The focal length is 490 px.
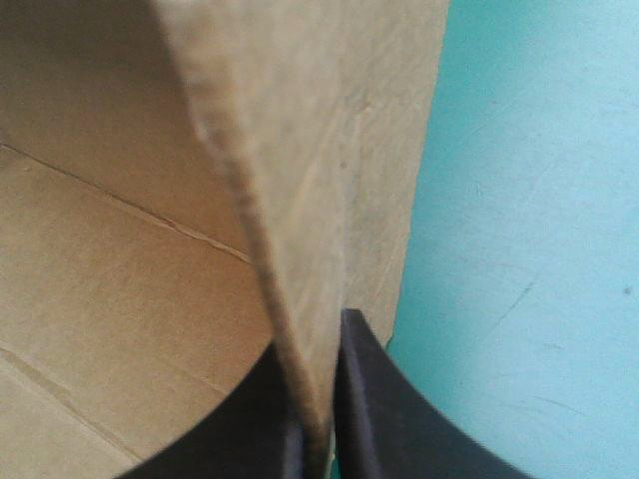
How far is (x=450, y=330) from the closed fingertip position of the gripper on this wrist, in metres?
0.104

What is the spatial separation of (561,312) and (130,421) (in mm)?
181

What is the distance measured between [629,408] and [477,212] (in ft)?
0.312

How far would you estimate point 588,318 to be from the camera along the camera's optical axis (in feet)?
0.645

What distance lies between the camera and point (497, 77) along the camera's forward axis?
25.8 cm

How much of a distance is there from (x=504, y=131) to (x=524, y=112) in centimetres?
1.4

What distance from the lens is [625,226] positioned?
208 mm

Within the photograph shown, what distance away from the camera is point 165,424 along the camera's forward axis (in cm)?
20.1

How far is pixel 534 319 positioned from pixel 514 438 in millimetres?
46

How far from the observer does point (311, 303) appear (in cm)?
8.7

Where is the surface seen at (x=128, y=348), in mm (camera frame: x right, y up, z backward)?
(-84, -59, -220)

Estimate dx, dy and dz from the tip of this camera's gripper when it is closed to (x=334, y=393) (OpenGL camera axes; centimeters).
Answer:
(0.2, -0.5, 2.0)

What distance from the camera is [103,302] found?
234 mm

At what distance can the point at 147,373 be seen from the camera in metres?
0.213

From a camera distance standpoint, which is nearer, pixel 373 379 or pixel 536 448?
pixel 373 379

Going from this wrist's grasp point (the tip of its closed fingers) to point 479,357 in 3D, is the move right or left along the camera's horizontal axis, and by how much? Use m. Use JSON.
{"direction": "right", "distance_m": 0.064}

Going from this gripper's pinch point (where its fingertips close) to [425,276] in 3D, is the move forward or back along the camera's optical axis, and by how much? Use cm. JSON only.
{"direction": "forward", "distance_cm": 9.9}

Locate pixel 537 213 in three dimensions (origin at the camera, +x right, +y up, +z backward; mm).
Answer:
(97, 1, -220)

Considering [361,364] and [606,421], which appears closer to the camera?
[361,364]

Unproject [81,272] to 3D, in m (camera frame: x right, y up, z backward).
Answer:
(-0.116, -0.028, -0.243)

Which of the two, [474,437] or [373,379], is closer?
[373,379]

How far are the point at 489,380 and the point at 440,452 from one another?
0.475ft

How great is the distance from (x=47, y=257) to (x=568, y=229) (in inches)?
9.70

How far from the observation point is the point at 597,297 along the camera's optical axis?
0.199m

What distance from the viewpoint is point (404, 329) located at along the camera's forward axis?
21.4 centimetres
